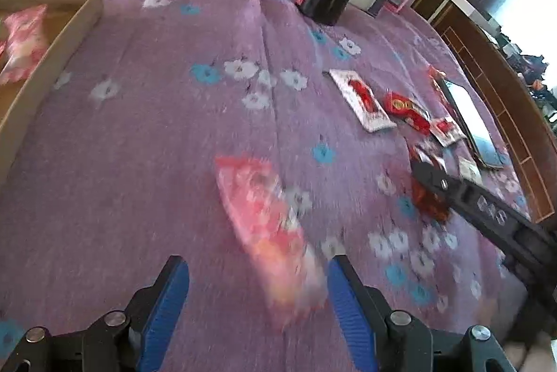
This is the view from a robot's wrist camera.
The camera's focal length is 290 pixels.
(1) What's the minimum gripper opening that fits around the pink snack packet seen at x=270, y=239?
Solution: 32 millimetres
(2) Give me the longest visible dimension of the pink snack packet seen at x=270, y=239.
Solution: 95 millimetres
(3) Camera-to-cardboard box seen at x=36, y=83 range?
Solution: 118 millimetres
